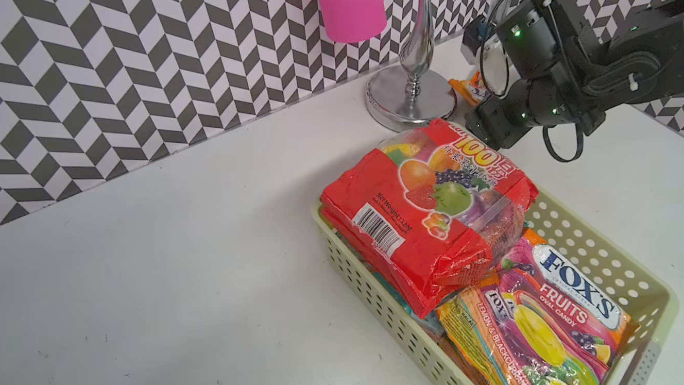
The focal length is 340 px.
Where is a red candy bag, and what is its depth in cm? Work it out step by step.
Location: (428, 205)
Edges: (371, 264), (492, 150)
Apparent span = √((492 − 371)² + (264 − 150)²) = 166 px
Actual span ≈ 16.1 cm
Distance = focal length × actual span ÷ apparent span = 340 × 16.1 ÷ 166 = 33.0 cm
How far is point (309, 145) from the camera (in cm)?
50.2
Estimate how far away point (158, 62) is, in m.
0.395
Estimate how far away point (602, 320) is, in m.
0.322
